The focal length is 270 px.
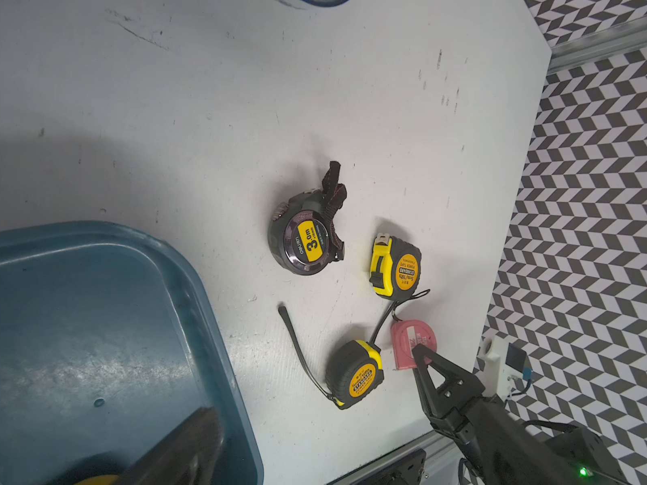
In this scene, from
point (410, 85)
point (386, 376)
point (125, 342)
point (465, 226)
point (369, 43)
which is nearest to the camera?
point (125, 342)

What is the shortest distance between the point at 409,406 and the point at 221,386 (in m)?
0.393

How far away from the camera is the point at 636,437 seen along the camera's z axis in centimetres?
45.5

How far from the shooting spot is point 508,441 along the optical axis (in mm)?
70

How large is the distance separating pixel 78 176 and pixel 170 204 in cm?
5.4

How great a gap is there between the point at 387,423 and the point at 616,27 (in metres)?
0.769

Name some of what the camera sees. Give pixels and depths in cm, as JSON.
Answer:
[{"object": "round black tape measure", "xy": [305, 243], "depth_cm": 24.8}, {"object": "storage box", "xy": [70, 335], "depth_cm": 18.8}, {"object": "pink tape measure", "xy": [409, 340], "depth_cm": 37.3}]

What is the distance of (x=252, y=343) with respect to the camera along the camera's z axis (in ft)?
0.904

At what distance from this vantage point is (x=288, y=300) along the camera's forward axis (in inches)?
11.60

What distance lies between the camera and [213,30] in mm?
216

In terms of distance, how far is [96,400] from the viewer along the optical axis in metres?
0.200

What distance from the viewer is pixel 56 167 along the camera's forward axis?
0.574 feet

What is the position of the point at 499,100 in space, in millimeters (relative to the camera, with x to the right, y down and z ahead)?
(323, -244, 503)

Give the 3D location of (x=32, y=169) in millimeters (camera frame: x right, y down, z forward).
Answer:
(-176, -41, 169)

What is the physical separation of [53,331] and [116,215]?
0.269 feet

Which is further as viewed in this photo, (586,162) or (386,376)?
(586,162)

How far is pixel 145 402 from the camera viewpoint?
0.220 metres
